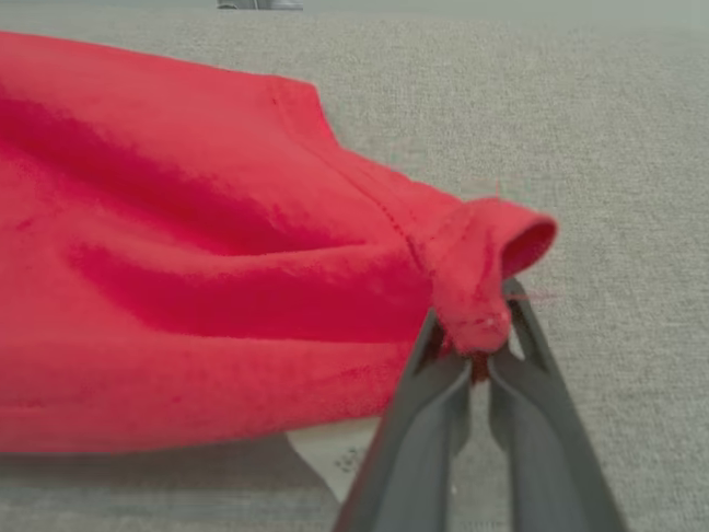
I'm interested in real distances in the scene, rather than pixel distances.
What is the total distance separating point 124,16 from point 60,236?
0.653 ft

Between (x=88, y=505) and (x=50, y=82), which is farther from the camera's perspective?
(x=50, y=82)

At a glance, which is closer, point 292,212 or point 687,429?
point 687,429

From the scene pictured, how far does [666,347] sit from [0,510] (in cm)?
16.8

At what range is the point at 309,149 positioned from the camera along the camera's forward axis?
0.606 ft

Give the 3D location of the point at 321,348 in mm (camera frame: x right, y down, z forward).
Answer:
(-8, 21, 139)

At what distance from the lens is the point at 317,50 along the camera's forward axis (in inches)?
10.82

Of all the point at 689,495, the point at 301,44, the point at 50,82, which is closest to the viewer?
the point at 689,495

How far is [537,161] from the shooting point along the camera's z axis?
0.20 m

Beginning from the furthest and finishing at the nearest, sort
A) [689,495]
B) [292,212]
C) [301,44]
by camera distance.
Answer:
[301,44], [292,212], [689,495]

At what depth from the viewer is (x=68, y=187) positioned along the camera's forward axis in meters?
0.19

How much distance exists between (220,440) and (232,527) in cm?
1.9

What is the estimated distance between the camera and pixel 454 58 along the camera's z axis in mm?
267

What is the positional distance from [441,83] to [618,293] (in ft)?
0.45

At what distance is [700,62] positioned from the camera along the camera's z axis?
266mm

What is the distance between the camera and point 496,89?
0.794ft

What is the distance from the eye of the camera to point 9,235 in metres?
0.17

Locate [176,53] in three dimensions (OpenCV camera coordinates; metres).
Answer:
(-0.084, -0.103, 0.276)

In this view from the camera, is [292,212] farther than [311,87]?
No

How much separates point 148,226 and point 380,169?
7.2cm

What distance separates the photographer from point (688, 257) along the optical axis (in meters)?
0.17

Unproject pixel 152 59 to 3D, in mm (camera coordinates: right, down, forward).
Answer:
(-76, -79, 221)

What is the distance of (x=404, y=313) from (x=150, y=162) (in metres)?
0.09
